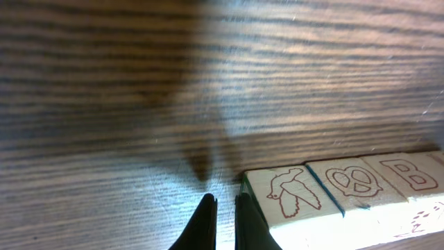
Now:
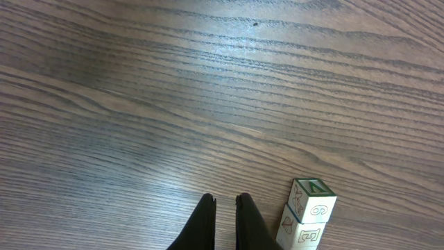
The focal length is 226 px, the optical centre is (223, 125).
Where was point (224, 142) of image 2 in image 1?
out of view
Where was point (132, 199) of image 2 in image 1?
out of view
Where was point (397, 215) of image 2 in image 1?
out of view
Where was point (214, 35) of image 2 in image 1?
out of view
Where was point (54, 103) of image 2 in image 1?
out of view
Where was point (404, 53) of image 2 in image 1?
out of view
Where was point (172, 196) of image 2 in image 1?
out of view
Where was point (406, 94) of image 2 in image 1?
out of view
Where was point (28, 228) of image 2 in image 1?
out of view
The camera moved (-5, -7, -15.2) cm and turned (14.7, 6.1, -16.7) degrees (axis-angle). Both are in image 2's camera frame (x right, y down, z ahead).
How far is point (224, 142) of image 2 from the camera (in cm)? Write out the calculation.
Same point in image 1: out of view, so can't triangulate
Depth by eye ~ 19.8 cm
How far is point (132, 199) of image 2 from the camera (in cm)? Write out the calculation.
Same point in image 1: out of view, so can't triangulate
Depth by eye ~ 20.1 cm
